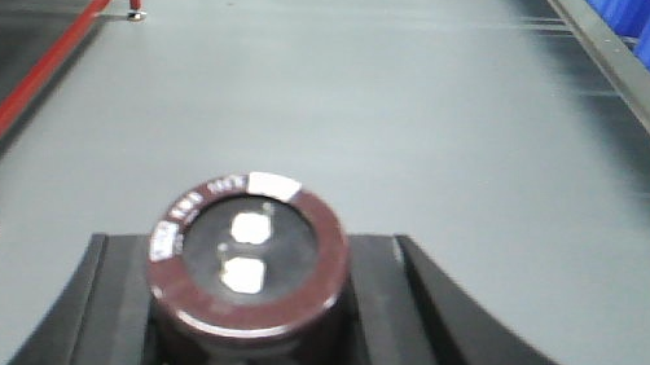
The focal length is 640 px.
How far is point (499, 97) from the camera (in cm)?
213.6
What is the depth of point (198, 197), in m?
0.104
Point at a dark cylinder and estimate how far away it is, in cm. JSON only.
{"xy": [247, 264], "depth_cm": 9.7}
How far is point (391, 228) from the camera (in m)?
1.626
